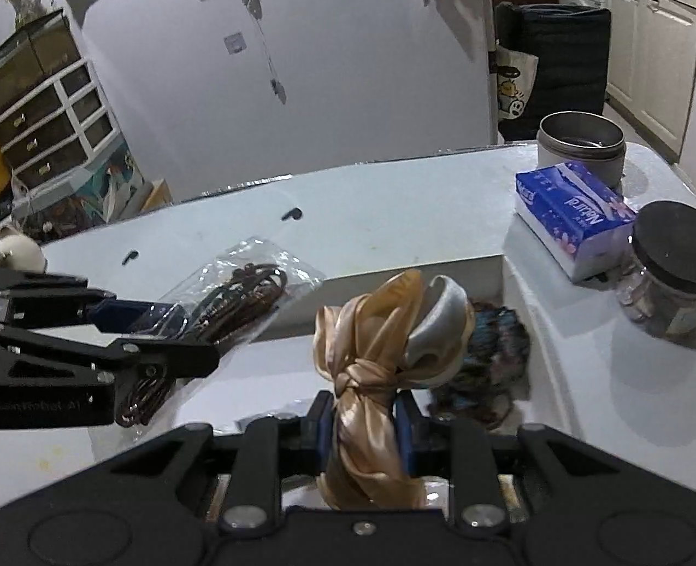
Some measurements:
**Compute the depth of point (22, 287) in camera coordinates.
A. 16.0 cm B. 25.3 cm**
A. 16.0 cm

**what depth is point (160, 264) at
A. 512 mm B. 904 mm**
A. 512 mm

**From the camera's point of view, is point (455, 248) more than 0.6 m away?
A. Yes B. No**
B. No

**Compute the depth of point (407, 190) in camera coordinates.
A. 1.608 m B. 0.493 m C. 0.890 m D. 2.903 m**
B. 0.493 m

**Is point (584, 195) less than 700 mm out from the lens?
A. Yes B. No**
A. Yes

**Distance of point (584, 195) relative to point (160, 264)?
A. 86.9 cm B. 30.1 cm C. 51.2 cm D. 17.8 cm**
C. 51.2 cm

